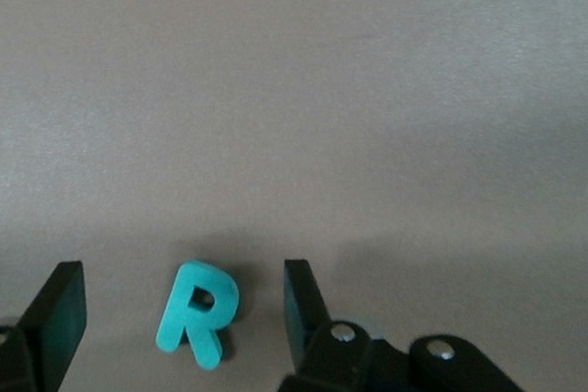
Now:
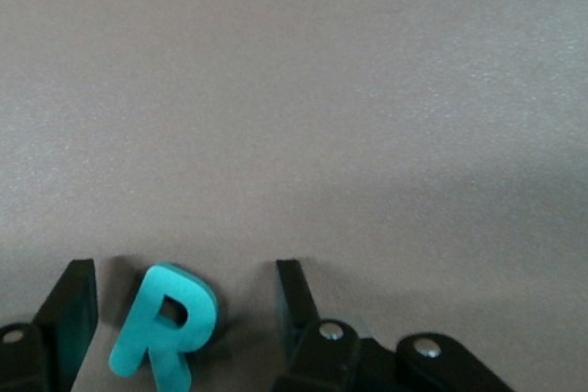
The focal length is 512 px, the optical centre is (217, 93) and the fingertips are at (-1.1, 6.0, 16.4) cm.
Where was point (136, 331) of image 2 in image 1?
[175, 314]
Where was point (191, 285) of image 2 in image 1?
[216, 276]
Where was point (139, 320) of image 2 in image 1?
[176, 304]
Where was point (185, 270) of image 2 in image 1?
[210, 263]
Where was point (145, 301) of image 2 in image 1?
[180, 289]
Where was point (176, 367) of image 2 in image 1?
[208, 342]
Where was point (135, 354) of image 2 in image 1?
[176, 332]
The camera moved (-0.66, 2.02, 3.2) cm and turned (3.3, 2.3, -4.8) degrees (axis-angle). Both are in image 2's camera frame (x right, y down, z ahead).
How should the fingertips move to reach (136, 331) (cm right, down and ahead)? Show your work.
Match in image 1: (175, 314)
Lens distortion: small, but the parallax is too slight for a reliable depth
Depth by eye: about 15.2 cm
Right of the camera = (x - centre x) * depth / focal length = (136 - 217) * 15.2 / 512 = -2.4 cm
Down from the camera = (y - centre y) * depth / focal length = (331 - 93) * 15.2 / 512 = 7.1 cm
From the fingertips = (right, down, depth) - fingertips = (-2.4, 7.1, 15.2) - (-1.1, 6.0, 16.4) = (-1.3, 1.1, -1.2) cm
Between the fingers? maybe
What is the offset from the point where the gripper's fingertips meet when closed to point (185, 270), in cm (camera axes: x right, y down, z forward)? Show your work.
Match in image 1: (210, 263)
Lens distortion: small
With the camera's turn undone = (210, 263) rotated by (-3.3, -2.3, 4.8) degrees = (173, 295)
Shift in y = 295 - 270 = 25 px
Pixels from centre = 295 - 93 = 202 px
Depth = (focal length * move down - pixels from centre * move ahead) / shift = (512 * 2.02 - 202 * 3.2) / 25 = (1034.24 - 646.4) / 25 = 387.84 / 25 = 15.5 cm
Right of the camera = (x - centre x) * depth / focal length = (185 - 217) * 15.5 / 512 = -1.0 cm
Down from the camera = (y - centre y) * depth / focal length = (270 - 93) * 15.5 / 512 = 5.4 cm
From the fingertips = (right, down, depth) - fingertips = (-1.0, 5.4, 15.5) - (-1.1, 6.0, 16.4) = (0.1, -0.6, -0.9) cm
Between the fingers? yes
